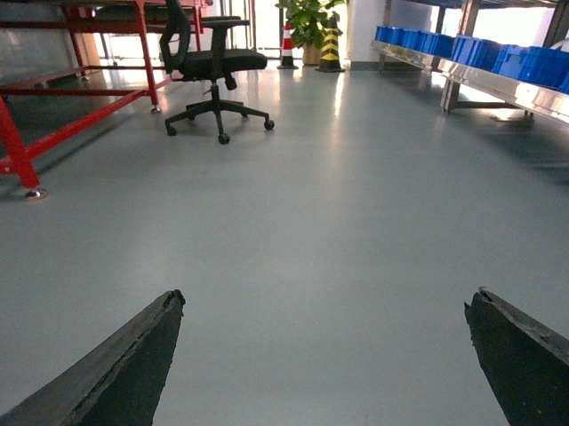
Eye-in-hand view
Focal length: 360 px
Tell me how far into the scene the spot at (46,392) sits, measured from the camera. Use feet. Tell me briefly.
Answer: About 0.2 ft.
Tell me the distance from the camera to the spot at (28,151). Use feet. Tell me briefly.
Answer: Estimated at 4.8 ft.
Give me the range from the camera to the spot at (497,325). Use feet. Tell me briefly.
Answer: Roughly 0.3 ft.
